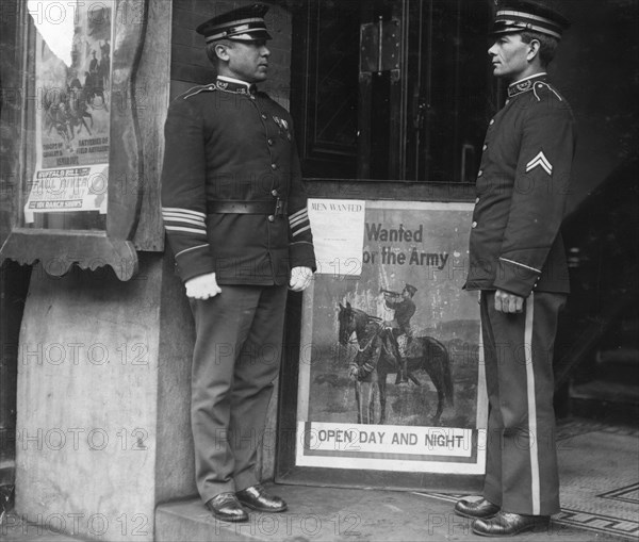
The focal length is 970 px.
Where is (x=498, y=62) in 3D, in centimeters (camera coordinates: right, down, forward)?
(70, -81, 378)

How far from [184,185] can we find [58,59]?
3.59 ft

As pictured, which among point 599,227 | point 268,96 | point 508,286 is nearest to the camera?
point 508,286

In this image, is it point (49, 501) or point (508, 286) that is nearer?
point (508, 286)

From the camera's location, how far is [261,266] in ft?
12.8

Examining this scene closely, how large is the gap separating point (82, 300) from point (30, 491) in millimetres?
986

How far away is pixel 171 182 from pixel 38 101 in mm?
1085

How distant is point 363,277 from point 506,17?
131 centimetres

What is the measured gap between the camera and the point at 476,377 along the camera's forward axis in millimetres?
4332

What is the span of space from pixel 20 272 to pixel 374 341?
5.76 ft

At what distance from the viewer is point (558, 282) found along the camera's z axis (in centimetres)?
365

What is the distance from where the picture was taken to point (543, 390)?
12.0 ft

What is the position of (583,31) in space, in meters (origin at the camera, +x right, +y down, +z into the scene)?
(1.65, -1.50, 6.09)

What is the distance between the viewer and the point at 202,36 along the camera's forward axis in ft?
13.7

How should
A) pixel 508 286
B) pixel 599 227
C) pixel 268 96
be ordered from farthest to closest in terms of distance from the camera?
pixel 599 227 → pixel 268 96 → pixel 508 286

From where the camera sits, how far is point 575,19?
19.7 feet

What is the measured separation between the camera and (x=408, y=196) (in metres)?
4.36

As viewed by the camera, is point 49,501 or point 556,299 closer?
point 556,299

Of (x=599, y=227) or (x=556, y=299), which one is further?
(x=599, y=227)

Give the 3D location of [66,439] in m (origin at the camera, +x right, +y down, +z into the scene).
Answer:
(-1.14, 0.76, 4.39)

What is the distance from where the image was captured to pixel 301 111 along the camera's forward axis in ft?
16.4

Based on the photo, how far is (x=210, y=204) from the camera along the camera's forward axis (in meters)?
3.88

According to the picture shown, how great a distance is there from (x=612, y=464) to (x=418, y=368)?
131cm
